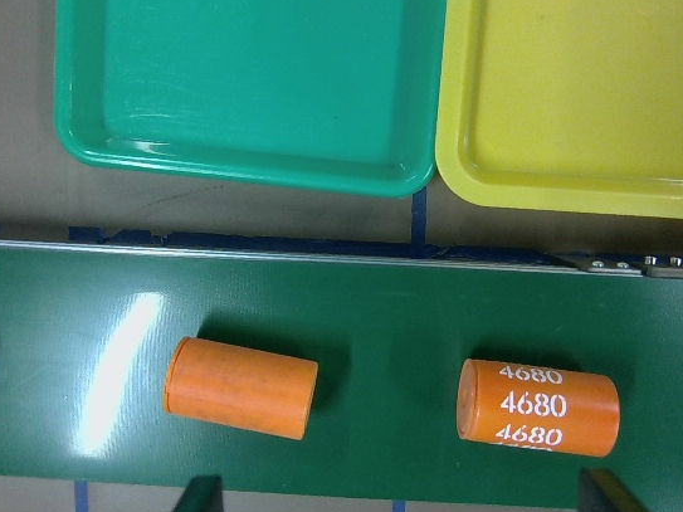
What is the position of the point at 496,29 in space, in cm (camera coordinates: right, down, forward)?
(10.0, -14.7, 38.2)

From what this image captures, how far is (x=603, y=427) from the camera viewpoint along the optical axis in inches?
12.23

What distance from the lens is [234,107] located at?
39.9cm

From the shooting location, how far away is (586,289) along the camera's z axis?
0.33 metres

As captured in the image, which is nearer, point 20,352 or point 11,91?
point 20,352

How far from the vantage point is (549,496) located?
352 millimetres

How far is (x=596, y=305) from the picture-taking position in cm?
33.5

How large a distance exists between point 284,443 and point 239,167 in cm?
17.7

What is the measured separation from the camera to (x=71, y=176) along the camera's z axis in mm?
415

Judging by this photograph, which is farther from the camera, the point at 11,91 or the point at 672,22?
the point at 11,91

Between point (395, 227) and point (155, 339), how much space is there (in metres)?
0.17

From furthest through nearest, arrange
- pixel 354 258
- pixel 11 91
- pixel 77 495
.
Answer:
pixel 77 495
pixel 11 91
pixel 354 258

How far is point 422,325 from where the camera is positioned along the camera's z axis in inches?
13.47

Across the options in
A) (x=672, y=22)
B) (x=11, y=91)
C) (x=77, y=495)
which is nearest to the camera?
(x=672, y=22)

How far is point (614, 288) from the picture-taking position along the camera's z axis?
0.33 meters

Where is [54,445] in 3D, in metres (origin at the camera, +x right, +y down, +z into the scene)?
(-0.179, 0.119, 0.364)

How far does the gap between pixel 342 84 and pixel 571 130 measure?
0.15 metres

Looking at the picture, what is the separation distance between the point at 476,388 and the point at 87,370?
232 mm

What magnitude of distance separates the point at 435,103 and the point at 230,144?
0.14m

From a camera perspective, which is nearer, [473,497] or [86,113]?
[473,497]

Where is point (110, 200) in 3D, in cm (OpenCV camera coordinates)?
(-16.2, -3.9, 41.6)

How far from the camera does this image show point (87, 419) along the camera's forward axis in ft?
1.19

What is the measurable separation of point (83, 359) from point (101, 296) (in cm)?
4.1
